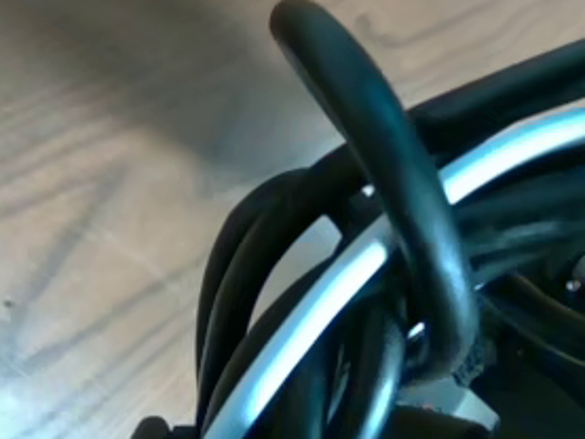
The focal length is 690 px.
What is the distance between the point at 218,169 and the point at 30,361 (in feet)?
0.45

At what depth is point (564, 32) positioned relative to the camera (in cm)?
70.8

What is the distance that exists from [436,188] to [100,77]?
272 millimetres

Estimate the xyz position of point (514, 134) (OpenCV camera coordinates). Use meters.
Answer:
(0.025, -0.010, 0.079)

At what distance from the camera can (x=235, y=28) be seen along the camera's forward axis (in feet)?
1.23

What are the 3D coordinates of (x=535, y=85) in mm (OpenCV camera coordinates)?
(28, -15, 80)

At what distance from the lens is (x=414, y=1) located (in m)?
0.51

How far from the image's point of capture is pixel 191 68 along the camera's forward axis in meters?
0.35

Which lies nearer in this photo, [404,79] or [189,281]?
[189,281]

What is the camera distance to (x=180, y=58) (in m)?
0.35

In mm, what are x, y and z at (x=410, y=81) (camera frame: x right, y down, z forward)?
(85, -100, 504)

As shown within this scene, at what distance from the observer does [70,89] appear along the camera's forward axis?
0.30 m

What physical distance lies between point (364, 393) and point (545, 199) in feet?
0.10

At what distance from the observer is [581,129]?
0.08 m

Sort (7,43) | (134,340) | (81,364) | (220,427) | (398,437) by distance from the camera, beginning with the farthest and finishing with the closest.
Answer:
(398,437) → (134,340) → (81,364) → (7,43) → (220,427)

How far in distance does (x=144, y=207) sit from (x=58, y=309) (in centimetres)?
6.5

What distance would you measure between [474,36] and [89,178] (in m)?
0.38

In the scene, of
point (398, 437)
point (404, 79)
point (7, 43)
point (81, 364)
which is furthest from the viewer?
point (404, 79)

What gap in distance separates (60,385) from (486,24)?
0.46m

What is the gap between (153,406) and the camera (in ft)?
1.10

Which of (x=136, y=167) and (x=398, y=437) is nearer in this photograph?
(x=136, y=167)

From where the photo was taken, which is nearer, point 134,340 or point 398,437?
point 134,340

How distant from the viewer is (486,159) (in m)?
0.08
